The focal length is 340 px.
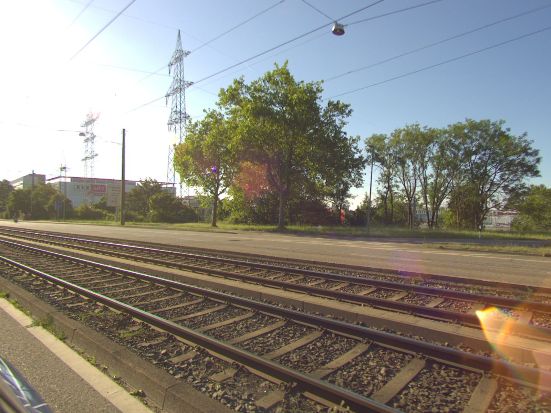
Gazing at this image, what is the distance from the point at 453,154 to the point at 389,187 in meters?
9.18

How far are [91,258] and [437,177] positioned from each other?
169 feet

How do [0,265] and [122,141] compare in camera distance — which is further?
[122,141]

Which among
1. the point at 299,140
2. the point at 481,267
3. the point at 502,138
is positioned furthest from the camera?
the point at 502,138

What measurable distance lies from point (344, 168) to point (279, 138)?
5.98 m

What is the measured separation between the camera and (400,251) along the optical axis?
572 inches

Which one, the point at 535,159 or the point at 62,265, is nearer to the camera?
the point at 62,265

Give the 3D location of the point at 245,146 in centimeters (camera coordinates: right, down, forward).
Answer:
(-232, -458, 2708)

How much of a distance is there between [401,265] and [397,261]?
91 cm

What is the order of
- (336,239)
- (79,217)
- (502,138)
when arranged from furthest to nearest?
(79,217)
(502,138)
(336,239)

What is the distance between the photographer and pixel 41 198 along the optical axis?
8025 cm

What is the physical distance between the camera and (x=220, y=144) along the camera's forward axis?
94.9 feet

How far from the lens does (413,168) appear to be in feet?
155

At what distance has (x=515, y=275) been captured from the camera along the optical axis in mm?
8336

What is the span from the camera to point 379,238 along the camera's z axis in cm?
2397

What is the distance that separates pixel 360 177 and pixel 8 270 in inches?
1005

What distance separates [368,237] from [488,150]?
27.9 m

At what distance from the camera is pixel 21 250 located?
50.4ft

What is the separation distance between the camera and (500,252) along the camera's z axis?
14.5 m

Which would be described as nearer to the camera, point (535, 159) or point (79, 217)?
point (535, 159)

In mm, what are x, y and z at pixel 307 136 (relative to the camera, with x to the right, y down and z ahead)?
(2581, -5476, 27694)

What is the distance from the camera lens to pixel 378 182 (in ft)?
158

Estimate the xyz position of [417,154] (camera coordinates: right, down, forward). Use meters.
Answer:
(19.50, -6.99, 46.52)
